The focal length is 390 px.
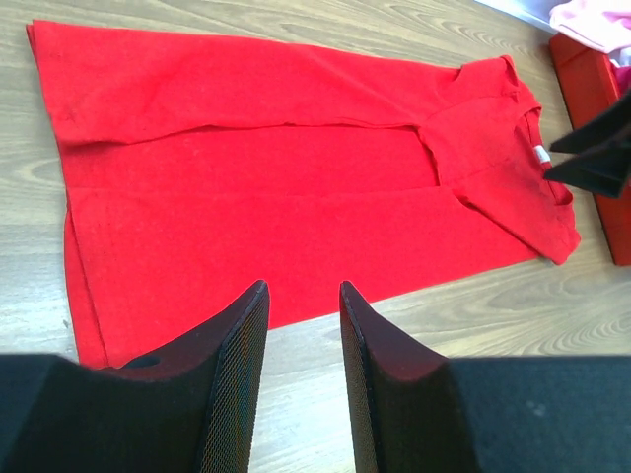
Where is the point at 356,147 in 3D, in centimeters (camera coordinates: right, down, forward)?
(4.0, -9.8, 40.1)

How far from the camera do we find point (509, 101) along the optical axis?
0.540 meters

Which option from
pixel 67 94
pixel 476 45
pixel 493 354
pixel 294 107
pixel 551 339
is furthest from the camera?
pixel 476 45

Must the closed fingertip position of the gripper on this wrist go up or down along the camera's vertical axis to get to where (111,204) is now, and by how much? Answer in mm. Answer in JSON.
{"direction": "up", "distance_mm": 45}

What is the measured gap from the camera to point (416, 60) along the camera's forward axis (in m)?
0.486

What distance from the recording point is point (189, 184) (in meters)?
0.309

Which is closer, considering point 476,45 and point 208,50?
point 208,50

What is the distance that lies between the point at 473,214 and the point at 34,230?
42.3 cm

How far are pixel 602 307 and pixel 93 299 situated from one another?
25.43 inches

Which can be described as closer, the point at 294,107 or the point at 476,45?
the point at 294,107

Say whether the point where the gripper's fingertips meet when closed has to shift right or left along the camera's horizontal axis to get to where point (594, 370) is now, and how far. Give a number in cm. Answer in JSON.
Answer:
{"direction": "right", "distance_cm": 3.0}

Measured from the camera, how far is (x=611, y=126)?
1.457 feet

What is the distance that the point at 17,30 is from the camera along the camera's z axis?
0.278 m

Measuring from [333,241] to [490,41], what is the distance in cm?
45.1

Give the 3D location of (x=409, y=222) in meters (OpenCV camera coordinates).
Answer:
(0.096, -0.020, 0.406)

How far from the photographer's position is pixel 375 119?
41.5 cm

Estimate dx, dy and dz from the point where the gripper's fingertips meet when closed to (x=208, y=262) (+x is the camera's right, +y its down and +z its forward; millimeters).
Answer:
(-79, -2, 150)

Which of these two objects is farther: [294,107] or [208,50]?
[294,107]

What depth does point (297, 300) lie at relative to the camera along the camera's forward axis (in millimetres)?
326

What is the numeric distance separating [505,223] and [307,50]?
0.307 meters

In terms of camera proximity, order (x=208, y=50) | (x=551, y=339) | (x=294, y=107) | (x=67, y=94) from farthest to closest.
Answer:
(x=551, y=339) → (x=294, y=107) → (x=208, y=50) → (x=67, y=94)

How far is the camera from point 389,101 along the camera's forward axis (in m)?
0.428

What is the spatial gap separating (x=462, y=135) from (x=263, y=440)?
0.408 meters

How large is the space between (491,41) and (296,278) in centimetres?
50.6

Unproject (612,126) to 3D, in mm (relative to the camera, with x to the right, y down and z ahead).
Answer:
(342, -133, 443)

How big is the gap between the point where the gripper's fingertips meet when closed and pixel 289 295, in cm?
17.8

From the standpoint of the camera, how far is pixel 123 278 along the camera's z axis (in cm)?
26.7
